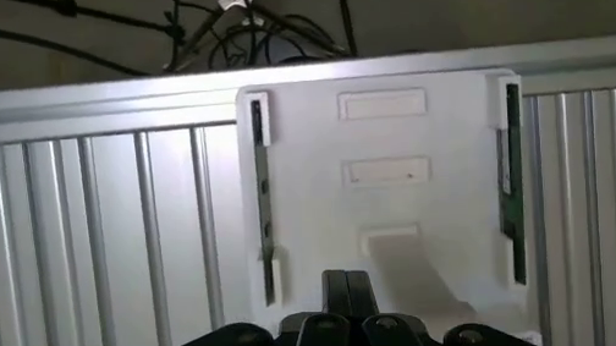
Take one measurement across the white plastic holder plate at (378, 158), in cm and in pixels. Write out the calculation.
Real size ≈ 17.8 cm
Edges: (244, 217), (498, 201)
Size in pixels = sqrt((498 - 244)^2 + (217 - 201)^2) = 255 px
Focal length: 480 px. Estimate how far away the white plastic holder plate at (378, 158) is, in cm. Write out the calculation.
Distance = focal length * real size / size in pixels = 480 * 17.8 / 255 = 33.5 cm
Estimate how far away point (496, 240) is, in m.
0.333
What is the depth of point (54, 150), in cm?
33.6
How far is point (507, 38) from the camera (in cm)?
117.9
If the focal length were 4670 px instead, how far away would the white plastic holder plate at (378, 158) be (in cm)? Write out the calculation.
Distance = focal length * real size / size in pixels = 4670 * 17.8 / 255 = 326.0 cm
